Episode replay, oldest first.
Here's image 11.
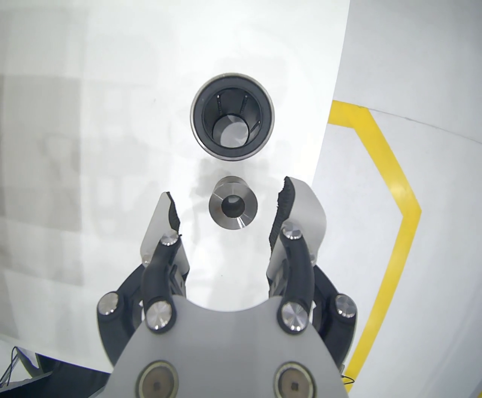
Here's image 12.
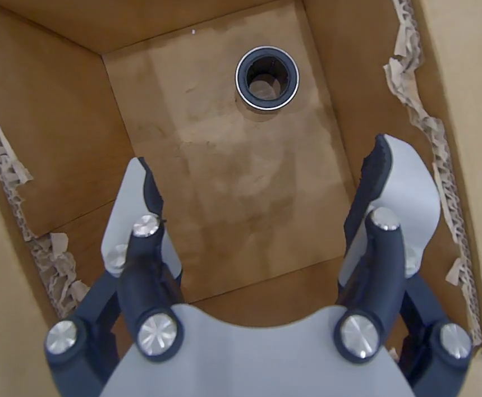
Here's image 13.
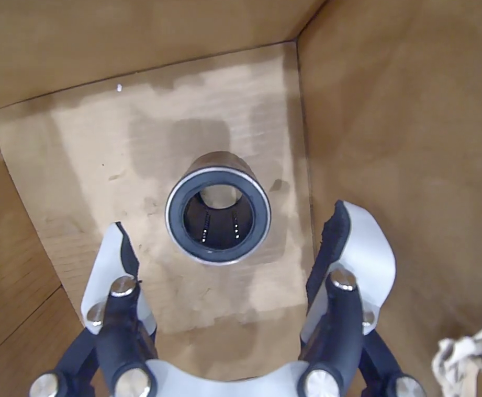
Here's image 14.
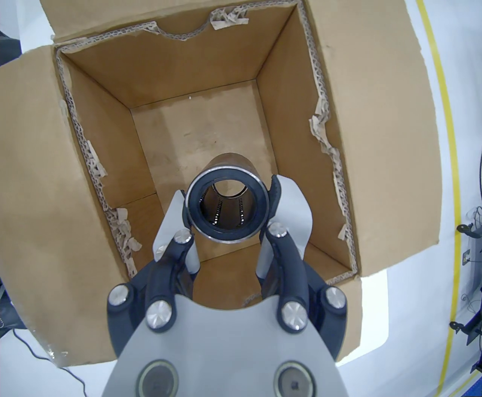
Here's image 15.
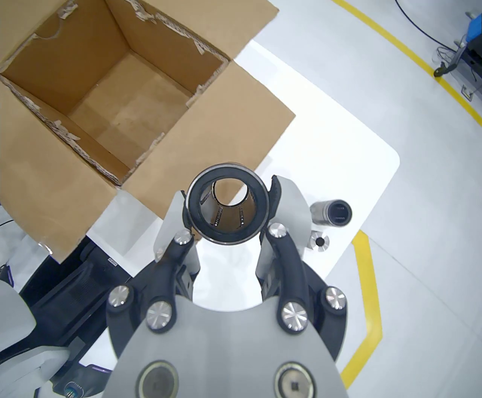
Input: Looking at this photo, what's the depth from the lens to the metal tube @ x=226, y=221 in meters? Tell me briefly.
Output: Its depth is about 0.117 m.
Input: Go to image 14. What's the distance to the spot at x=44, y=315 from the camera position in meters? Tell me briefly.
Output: It's 0.154 m away.
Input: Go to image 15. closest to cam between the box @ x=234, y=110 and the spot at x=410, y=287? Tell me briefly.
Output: The closer one is the box @ x=234, y=110.
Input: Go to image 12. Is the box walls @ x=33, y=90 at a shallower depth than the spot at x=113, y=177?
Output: Yes
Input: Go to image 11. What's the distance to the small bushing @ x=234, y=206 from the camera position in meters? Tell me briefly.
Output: The depth is 0.141 m.
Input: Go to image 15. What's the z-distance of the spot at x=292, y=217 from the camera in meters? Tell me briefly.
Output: It's roughly 0.091 m from the lens.
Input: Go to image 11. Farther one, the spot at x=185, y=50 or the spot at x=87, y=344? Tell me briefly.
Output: The spot at x=87, y=344 is the more distant one.
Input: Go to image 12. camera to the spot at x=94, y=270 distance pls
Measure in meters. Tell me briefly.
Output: It's about 0.192 m away.
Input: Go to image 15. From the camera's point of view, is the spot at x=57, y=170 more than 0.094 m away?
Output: Yes
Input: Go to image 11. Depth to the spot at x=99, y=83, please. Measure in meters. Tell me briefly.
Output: Roughly 0.166 m.
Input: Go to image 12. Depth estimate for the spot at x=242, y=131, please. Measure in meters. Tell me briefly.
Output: I'd say 0.277 m.
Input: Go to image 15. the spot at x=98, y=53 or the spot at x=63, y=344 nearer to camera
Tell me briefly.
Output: The spot at x=98, y=53.
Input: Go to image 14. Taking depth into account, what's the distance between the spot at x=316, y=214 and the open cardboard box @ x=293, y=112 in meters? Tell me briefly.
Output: Best guess: 0.139 m.
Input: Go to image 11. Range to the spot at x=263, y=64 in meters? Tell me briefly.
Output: About 0.163 m.
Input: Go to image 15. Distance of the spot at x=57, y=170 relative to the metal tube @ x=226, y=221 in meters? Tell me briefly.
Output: About 0.248 m, straight-line.
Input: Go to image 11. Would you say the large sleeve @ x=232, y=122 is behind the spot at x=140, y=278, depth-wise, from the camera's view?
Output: Yes
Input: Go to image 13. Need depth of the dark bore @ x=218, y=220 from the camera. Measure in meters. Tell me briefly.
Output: Roughly 0.162 m.
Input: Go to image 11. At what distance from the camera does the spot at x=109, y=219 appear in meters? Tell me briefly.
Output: The spot at x=109, y=219 sits about 0.192 m away.
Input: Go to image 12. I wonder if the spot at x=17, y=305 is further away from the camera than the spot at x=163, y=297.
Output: Yes
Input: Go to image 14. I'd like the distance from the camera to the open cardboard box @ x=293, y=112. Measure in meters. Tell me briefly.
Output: The open cardboard box @ x=293, y=112 sits about 0.227 m away.
